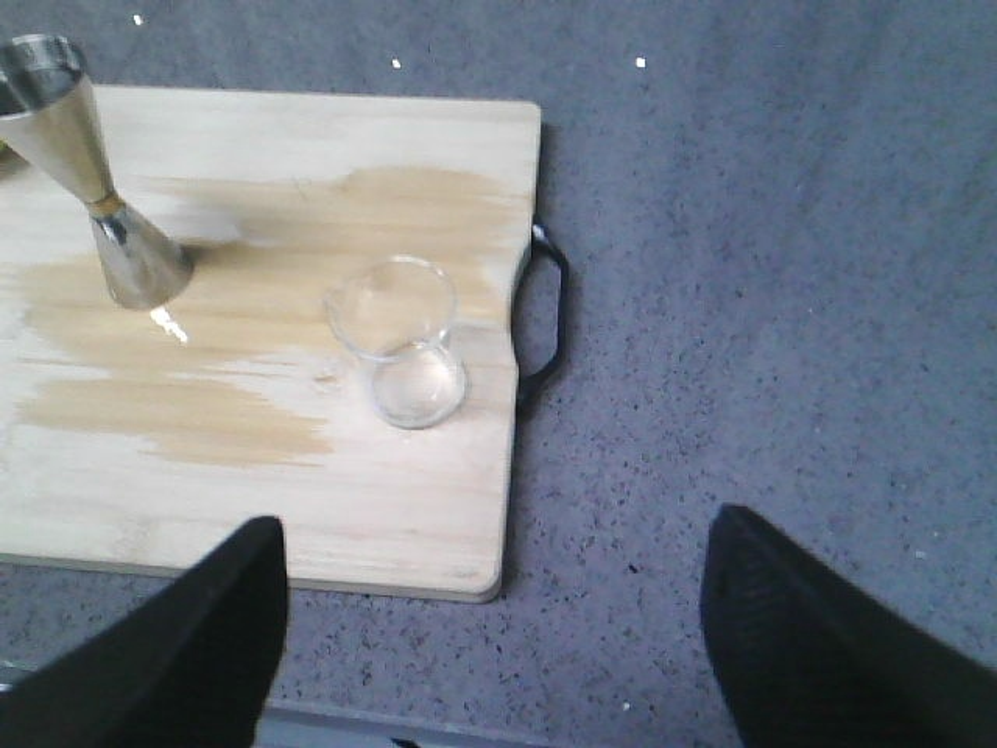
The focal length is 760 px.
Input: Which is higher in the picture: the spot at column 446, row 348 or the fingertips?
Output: the spot at column 446, row 348
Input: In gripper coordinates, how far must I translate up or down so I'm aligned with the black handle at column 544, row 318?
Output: down: 1.7 inches
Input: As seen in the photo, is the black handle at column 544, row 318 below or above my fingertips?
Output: above
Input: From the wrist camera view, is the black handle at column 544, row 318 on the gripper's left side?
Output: no
